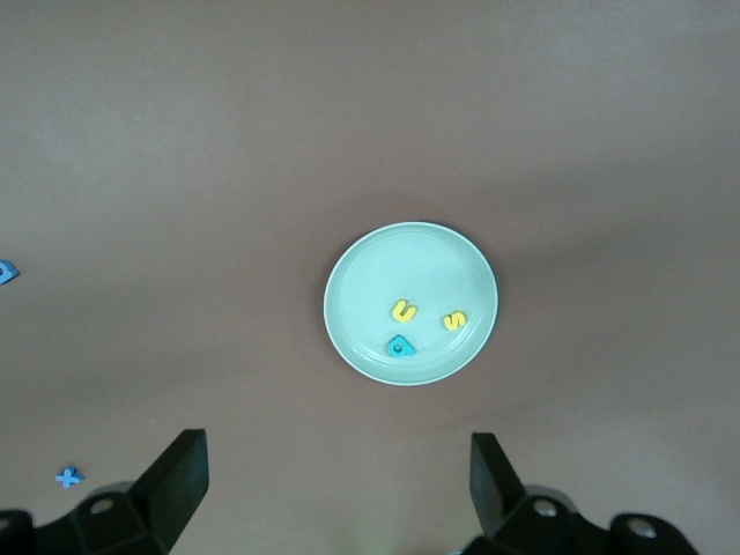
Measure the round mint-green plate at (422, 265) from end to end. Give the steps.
Real size ≈ 19.8 cm
Edge pixels: (324, 304), (497, 304)
Size in pixels = 497 − 324 = 173 px
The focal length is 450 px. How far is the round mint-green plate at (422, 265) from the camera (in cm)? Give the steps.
Distance from the camera = focal length × real size / size in pixels = 450 × 19.8 / 173 = 51.5 cm
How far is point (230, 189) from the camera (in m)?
0.486
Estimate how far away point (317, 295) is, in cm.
52.6
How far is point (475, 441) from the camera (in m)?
0.137
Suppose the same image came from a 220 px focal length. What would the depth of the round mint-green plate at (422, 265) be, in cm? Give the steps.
Distance from the camera = focal length × real size / size in pixels = 220 × 19.8 / 173 = 25.2 cm
